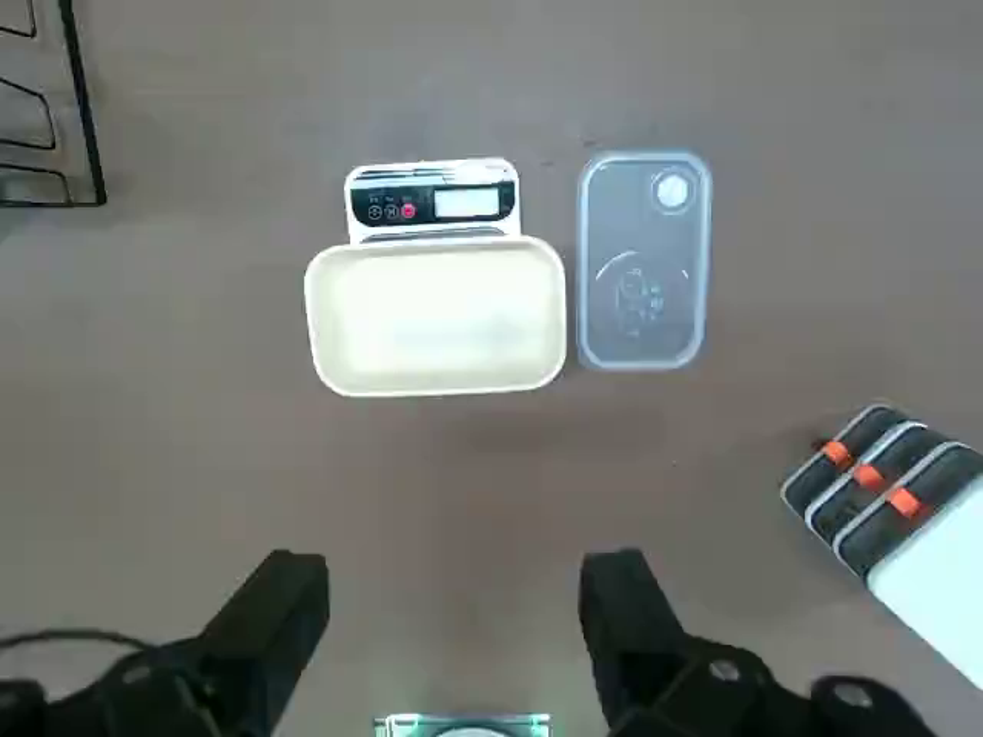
Input: Quick one: depth of the cream tray in cm? No need to be exact.
Output: 50 cm
Input: What's the real length of the translucent plate, longest dimension in cm? No need to be exact.
Output: 19 cm
Input: How wide must the gripper open to fit around the translucent plate in cm? No need to be exact.
Output: 12 cm
